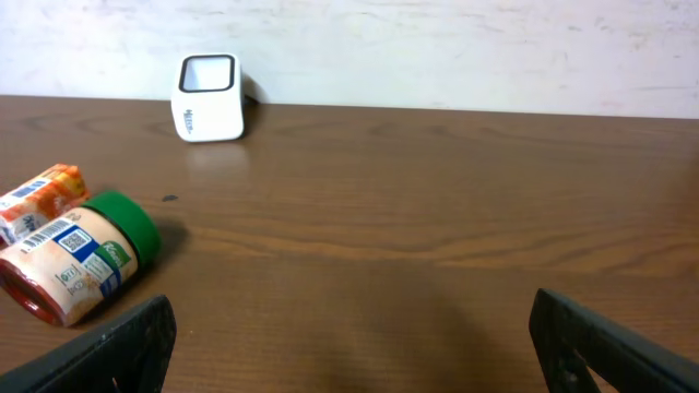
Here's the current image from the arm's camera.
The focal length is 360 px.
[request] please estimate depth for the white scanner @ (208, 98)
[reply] 441 mm.
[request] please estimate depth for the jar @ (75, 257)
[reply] 232 mm.
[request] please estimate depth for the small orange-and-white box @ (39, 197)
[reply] 302 mm.
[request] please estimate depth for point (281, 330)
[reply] 252 mm.
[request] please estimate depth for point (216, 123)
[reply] 459 mm.
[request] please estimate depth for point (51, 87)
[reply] 593 mm.
